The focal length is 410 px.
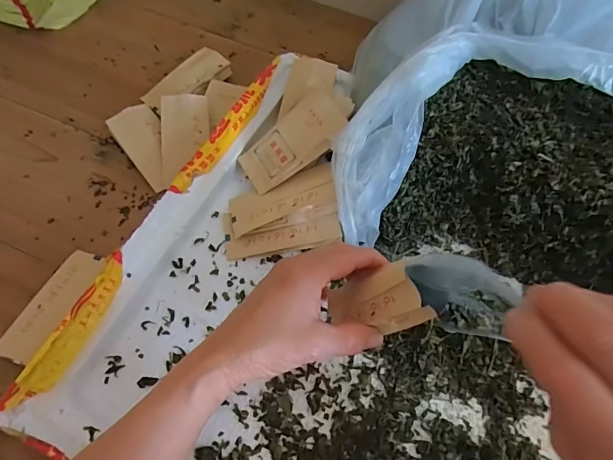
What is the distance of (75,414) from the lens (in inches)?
11.82

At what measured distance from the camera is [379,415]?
1.069 feet

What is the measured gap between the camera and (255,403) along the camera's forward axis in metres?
0.327

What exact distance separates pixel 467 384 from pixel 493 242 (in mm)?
138

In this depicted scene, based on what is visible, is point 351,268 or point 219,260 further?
point 219,260

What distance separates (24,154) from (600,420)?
0.543 m

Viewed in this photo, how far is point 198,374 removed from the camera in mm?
256

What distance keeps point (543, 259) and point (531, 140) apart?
4.44 inches

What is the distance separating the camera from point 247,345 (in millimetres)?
257

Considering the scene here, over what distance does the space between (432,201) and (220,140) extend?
0.735 ft

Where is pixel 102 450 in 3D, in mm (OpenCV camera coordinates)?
(-125, 136, 251)

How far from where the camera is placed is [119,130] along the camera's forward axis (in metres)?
0.460

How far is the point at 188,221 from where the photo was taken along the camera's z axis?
1.260 feet

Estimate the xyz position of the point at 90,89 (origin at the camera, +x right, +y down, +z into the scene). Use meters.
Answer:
(-0.269, -0.176, 0.510)

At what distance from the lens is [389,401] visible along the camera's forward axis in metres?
0.332

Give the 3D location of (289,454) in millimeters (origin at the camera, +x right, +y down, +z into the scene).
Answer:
(-13, 171, 310)

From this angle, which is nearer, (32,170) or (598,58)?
(598,58)

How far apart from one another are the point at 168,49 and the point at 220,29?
0.265 ft

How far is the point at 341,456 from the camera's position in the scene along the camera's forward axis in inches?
12.22

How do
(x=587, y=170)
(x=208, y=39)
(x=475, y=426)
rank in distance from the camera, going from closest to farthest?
(x=475, y=426)
(x=587, y=170)
(x=208, y=39)

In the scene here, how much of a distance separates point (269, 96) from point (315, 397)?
0.314 metres

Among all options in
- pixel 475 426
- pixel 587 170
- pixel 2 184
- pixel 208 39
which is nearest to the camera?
pixel 475 426
